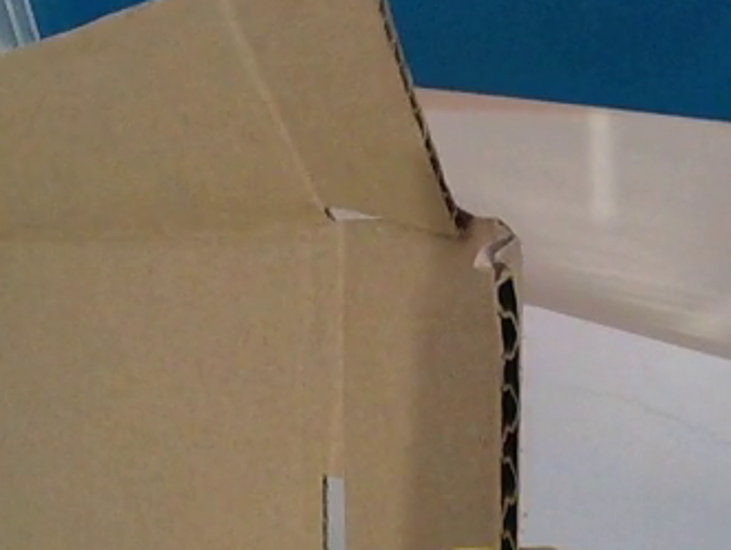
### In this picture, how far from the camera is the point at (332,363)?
~17.3 centimetres

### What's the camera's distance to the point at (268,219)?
~19.0 centimetres

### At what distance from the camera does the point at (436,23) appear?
~51.4 centimetres

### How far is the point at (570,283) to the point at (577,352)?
~5.8 centimetres

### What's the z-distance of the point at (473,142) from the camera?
~53.2 centimetres

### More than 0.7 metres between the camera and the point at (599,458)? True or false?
false

